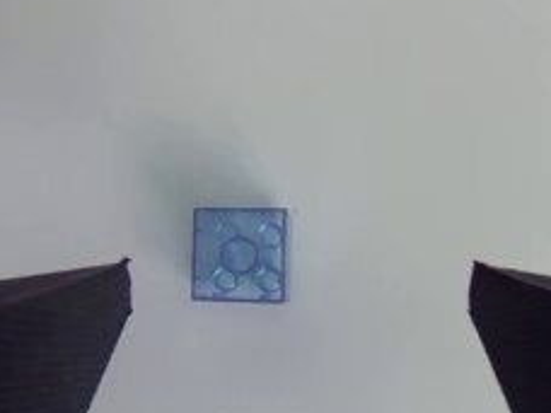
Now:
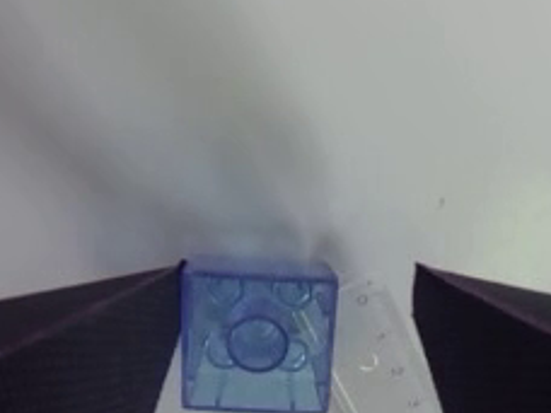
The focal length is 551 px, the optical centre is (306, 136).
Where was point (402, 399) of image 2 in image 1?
[295, 352]
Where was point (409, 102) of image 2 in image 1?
[265, 149]
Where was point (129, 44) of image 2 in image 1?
[96, 145]
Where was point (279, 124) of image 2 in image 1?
[186, 177]
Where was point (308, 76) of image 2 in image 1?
[199, 145]
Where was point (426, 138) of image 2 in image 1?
[279, 169]
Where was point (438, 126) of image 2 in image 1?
[286, 160]
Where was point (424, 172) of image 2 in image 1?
[281, 191]
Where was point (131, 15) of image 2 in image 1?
[96, 128]
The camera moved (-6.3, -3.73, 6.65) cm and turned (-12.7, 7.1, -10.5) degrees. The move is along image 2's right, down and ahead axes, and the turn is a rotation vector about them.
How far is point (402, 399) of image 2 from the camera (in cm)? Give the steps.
In image 1: (295, 352)
Lens distortion: too large to triangulate
Depth by eye ≈ 13.0 cm
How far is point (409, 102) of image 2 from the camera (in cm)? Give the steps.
In image 1: (265, 149)
Lens distortion: small
Without the rotation = (265, 149) rotated by (12.7, -7.1, 10.5) degrees = (204, 11)
Parallax in x = 204 - 409 = -205 px
Pixels from centre = 204 - 306 = -102 px
Depth = (focal length × move right - pixels from centre × move ahead) / parallax = (551 × (-6.3) - (-102) × 6.65) / (-205) = (-3471.3 - (-678.3)) / (-205) = -2793 / (-205) = 13.6 cm
